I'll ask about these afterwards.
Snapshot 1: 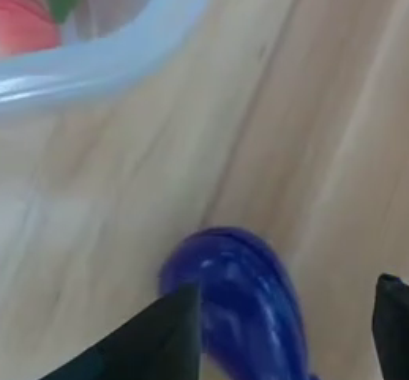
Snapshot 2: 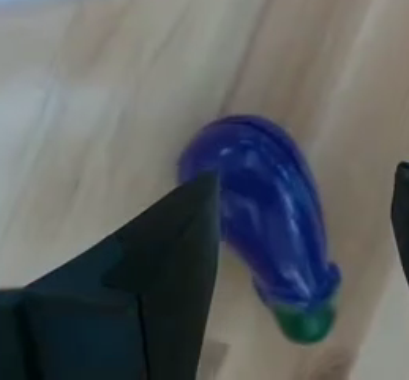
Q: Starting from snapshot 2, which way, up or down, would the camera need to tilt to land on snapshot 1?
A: up
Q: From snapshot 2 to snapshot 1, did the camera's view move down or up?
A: up
